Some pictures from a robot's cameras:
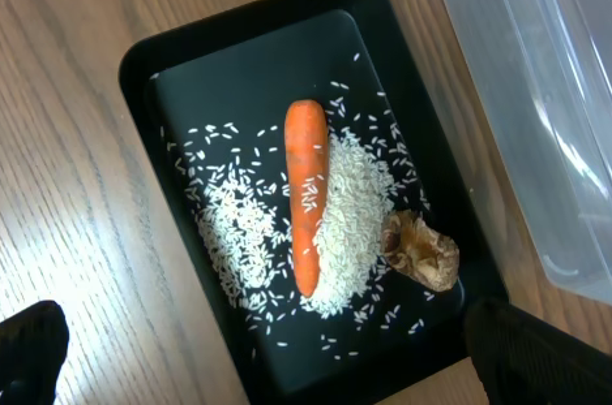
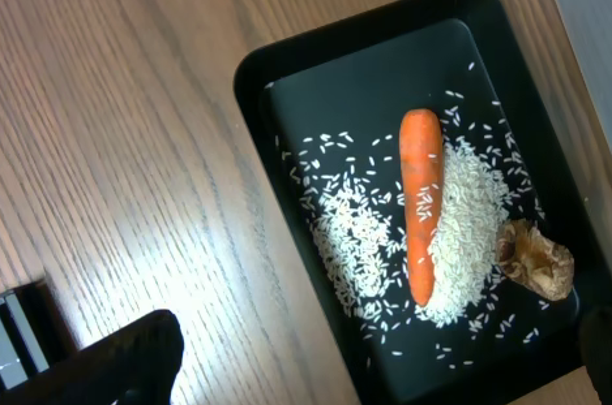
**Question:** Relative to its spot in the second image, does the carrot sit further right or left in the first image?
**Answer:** left

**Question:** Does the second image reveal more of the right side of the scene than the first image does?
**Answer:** no

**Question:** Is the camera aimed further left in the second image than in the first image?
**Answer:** yes

